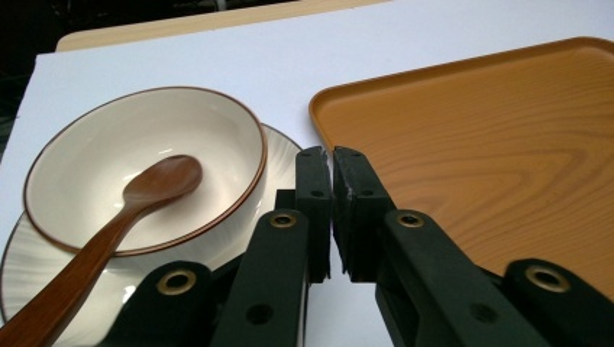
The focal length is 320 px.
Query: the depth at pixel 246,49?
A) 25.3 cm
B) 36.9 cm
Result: B
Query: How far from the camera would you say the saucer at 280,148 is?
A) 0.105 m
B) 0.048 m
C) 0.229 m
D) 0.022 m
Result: C
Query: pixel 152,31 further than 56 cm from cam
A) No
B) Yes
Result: A
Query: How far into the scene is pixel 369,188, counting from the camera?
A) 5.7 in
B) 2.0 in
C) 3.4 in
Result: C
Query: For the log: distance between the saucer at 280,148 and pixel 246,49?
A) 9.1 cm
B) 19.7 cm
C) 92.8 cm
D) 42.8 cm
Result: B
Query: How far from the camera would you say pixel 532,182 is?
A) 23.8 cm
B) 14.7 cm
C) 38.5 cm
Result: A
